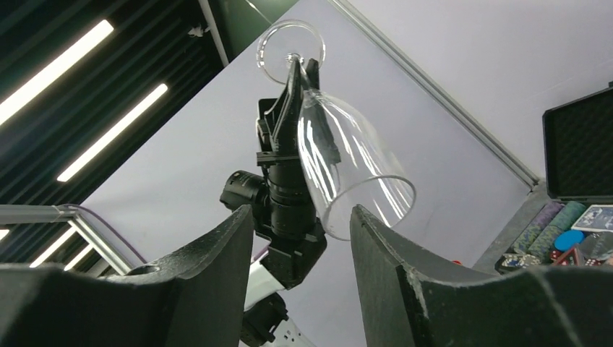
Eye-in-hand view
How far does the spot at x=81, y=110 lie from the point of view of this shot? About 2260 millimeters
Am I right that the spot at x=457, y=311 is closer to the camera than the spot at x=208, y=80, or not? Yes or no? Yes
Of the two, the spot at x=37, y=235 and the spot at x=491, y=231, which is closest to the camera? The spot at x=491, y=231
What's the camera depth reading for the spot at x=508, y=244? About 805 millimeters
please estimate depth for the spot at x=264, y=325 About 568 millimeters
